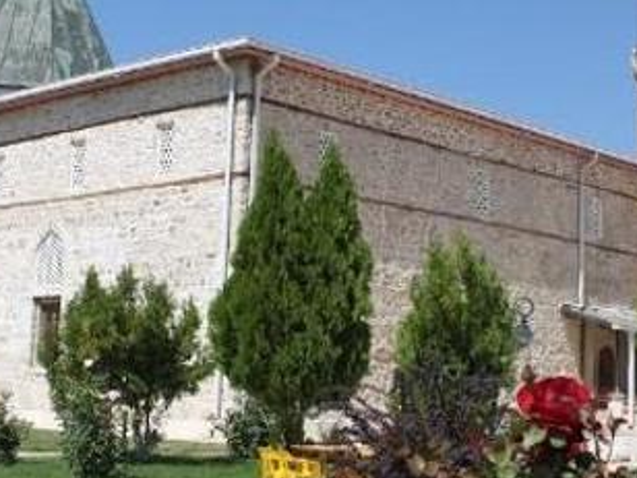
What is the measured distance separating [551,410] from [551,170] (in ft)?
78.5

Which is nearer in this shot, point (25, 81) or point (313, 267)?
point (313, 267)

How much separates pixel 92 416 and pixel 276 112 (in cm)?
818

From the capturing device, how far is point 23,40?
31.3 m

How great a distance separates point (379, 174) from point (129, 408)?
739 centimetres

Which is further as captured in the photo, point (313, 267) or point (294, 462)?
point (313, 267)

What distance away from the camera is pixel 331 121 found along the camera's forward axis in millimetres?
21042

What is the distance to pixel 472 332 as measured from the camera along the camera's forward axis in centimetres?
1544

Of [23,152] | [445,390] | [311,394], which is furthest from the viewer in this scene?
[23,152]

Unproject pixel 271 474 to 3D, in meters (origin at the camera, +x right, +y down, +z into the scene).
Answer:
(-0.43, 2.20, 11.89)

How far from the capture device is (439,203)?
23.1 m

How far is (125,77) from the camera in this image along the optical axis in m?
21.5

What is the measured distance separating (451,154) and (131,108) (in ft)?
19.4

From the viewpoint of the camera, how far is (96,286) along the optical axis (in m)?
16.0

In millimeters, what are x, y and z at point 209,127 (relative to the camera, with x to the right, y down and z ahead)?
(-1702, -1758, 20123)

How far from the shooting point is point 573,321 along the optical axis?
85.5 ft

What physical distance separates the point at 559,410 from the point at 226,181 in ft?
57.1

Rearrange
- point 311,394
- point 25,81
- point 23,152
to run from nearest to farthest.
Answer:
point 311,394 < point 23,152 < point 25,81

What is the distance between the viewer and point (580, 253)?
86.6 feet

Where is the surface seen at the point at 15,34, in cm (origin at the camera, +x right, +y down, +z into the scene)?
(-738, -500, 3146)

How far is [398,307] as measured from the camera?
870 inches

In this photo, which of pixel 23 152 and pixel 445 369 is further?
pixel 23 152

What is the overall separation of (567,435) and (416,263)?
66.2 ft
